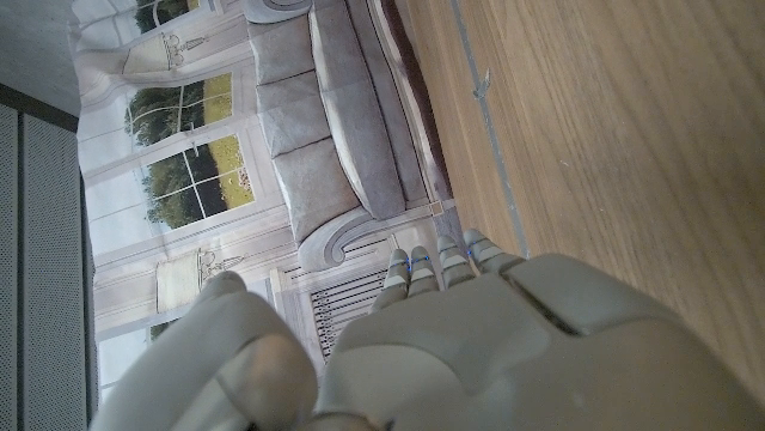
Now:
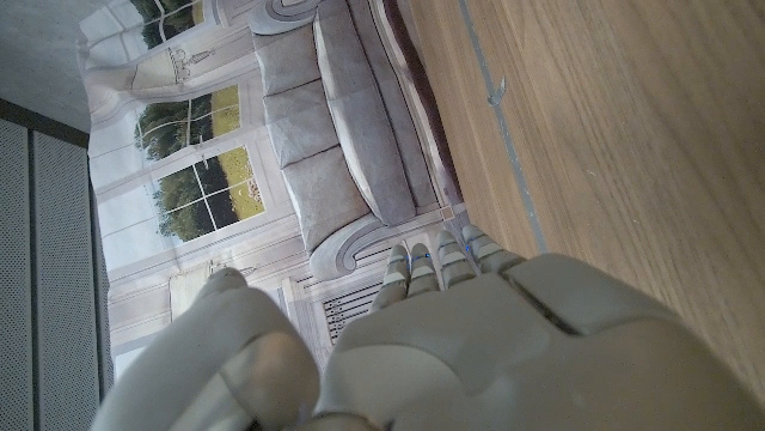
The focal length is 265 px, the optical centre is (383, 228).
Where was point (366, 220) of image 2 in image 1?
[355, 213]
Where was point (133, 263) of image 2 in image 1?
[120, 249]
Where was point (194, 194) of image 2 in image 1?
[183, 181]
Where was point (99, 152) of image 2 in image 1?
[89, 135]
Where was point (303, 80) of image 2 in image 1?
[296, 71]
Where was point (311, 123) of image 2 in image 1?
[303, 114]
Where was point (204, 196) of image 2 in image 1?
[194, 184]
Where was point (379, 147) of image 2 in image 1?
[371, 140]
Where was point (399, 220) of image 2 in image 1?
[389, 214]
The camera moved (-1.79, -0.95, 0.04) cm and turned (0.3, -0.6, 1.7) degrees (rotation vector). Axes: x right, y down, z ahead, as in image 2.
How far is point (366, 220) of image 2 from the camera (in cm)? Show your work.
Match in image 1: (355, 213)
Lens distortion: small
With the camera's turn undone = (355, 213) rotated by (-0.3, 0.6, -1.7) degrees = (357, 215)
Shift in x = 357 - 366 = -9 px, too small to triangulate
Depth by eye ~ 58.1 cm
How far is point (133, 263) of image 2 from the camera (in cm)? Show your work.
Match in image 1: (120, 249)
Lens distortion: small
With the camera's turn undone = (120, 249) rotated by (-0.3, 0.6, -1.7) degrees = (126, 258)
Shift in x = 126 - 133 = -7 px, too small to triangulate
Depth by eye ~ 61.9 cm
